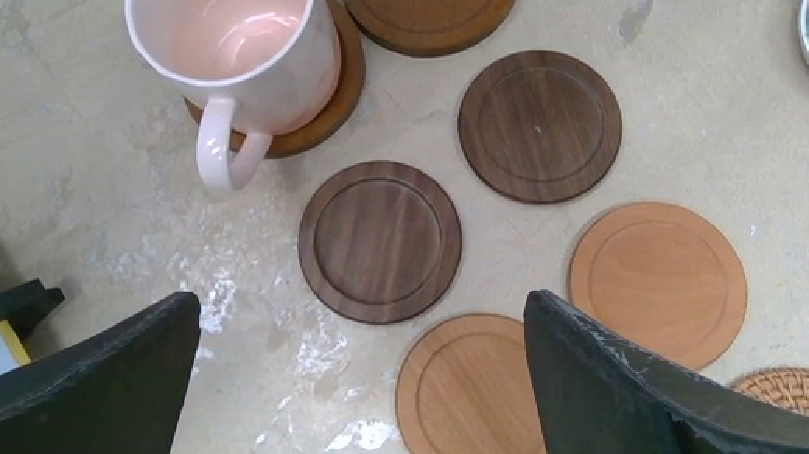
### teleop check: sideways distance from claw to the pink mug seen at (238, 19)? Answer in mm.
Left: 79 millimetres.

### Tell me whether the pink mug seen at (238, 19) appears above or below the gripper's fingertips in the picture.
Above.

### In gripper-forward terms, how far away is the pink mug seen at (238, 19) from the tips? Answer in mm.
Roughly 229 millimetres.

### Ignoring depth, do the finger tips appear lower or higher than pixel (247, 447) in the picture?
Higher.

